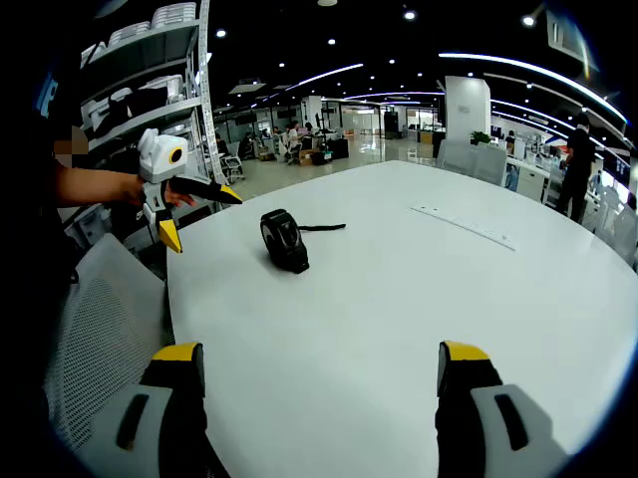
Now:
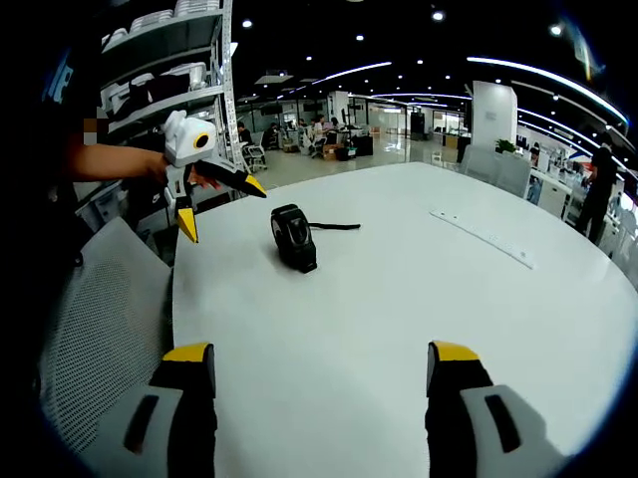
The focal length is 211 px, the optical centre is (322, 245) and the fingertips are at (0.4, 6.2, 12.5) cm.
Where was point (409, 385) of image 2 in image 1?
[411, 385]
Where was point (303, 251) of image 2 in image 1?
[295, 253]
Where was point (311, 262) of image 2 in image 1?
[304, 262]
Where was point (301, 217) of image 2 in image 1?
[291, 220]
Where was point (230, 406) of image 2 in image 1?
[226, 412]
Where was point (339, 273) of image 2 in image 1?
[330, 274]
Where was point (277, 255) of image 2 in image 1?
[269, 259]
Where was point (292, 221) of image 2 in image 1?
[283, 225]
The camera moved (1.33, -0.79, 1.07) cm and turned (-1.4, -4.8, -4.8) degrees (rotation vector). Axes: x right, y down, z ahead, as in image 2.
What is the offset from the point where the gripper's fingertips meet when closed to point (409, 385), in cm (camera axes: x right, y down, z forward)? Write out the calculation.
In image 1: (411, 385)
Lens distortion: too large to triangulate
Estimated depth: about 16.3 cm
Right of the camera: about 8.6 cm
Down from the camera: about 14.0 cm
Offset = (right, down, depth) - fingertips = (8.6, 14.0, 16.3) - (0.4, 6.2, 12.5) = (8.2, 7.8, 3.8) cm
Would the fingertips close on that exact spot? no
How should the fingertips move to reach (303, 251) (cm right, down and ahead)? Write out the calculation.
In image 1: (295, 253)
Lens distortion: small
Corrected for the turn = (295, 253) rotated by (1.4, 4.8, 4.8) degrees = (312, 246)
Shift in x = 312 - 303 = 9 px, too small to triangulate
Estimated depth: about 31.4 cm
Right of the camera = (x - centre x) * depth / focal length = (303 - 322) * 31.4 / 211 = -2.8 cm
Down from the camera = (y - centre y) * depth / focal length = (251 - 245) * 31.4 / 211 = 0.9 cm
Offset = (right, down, depth) - fingertips = (-2.8, 0.9, 31.4) - (0.4, 6.2, 12.5) = (-3.2, -5.3, 18.9) cm
Would the fingertips close on that exact spot? no
